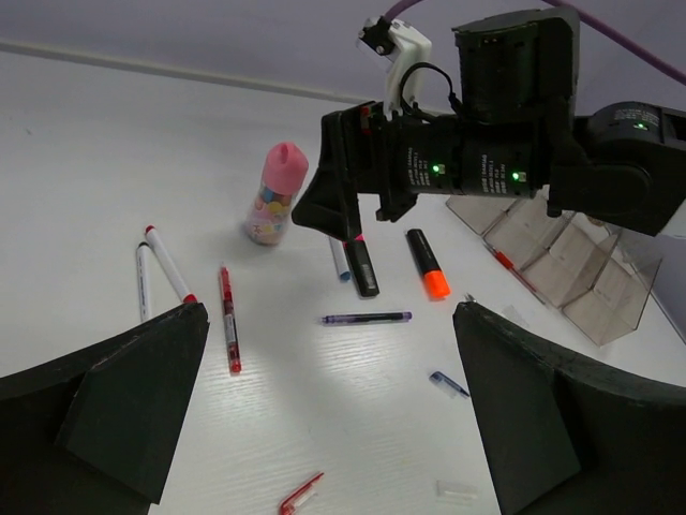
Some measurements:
Between the spot at pixel column 198, row 289 and the spot at pixel column 92, row 457, the greater distance from the camera belongs to the spot at pixel column 198, row 289.
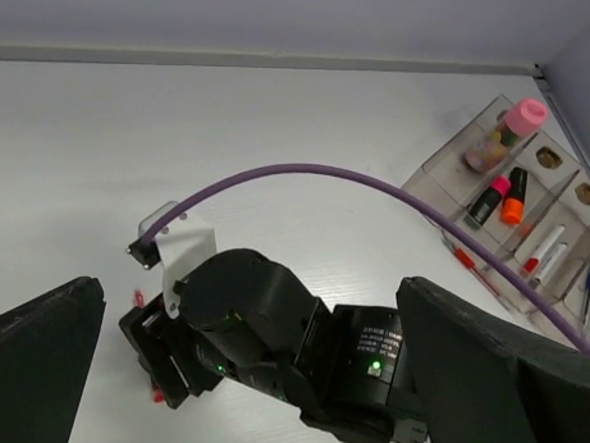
Between the spot at pixel column 234, row 12 and the spot at pixel column 353, row 423, the greater distance from the camera belongs to the spot at pixel column 234, row 12.
